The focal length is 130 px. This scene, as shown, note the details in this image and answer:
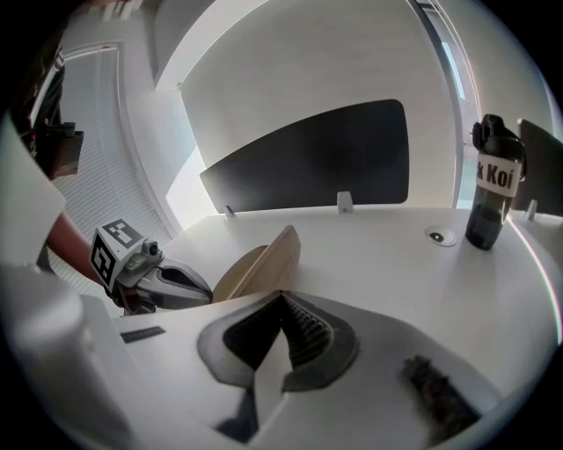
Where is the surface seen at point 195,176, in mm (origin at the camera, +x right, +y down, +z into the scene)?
(-585, -324, 770)

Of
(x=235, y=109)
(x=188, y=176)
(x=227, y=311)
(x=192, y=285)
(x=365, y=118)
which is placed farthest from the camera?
(x=188, y=176)

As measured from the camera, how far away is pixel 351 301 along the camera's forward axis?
0.149 meters

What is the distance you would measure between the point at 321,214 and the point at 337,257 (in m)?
0.172

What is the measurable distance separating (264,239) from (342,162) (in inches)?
10.78

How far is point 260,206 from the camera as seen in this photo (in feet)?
1.614

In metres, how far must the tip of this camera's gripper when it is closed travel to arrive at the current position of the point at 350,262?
0.154

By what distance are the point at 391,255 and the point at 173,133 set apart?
3.822 feet

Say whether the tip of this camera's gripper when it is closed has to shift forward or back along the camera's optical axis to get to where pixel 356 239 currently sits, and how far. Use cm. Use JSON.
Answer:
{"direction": "forward", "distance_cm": 13.5}

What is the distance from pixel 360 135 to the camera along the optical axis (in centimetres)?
22.5

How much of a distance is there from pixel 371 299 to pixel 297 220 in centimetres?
27.7

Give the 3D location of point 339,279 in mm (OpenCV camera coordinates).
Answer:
(85, 84, 183)

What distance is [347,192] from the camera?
0.308 m

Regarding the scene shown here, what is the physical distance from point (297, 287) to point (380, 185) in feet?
0.933

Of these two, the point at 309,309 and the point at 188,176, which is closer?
the point at 309,309

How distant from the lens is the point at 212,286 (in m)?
0.249

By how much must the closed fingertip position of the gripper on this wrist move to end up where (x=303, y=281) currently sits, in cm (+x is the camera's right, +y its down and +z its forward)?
(4.1, 3.9, 9.5)

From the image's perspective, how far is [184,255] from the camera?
1.382 ft

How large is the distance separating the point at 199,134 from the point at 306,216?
85.4 cm

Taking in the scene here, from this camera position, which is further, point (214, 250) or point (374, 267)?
point (214, 250)

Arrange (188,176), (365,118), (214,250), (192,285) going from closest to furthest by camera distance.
(192,285)
(365,118)
(214,250)
(188,176)

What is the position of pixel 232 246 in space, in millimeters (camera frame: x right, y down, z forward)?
(-146, 65, 369)

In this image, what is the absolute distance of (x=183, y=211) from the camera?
72.4cm

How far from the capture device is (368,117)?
0.196 meters

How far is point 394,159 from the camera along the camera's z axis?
0.214 m

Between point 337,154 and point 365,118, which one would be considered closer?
point 365,118

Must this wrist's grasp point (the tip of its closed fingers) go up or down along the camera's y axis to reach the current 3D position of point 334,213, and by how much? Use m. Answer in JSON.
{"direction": "up", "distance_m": 0.084}
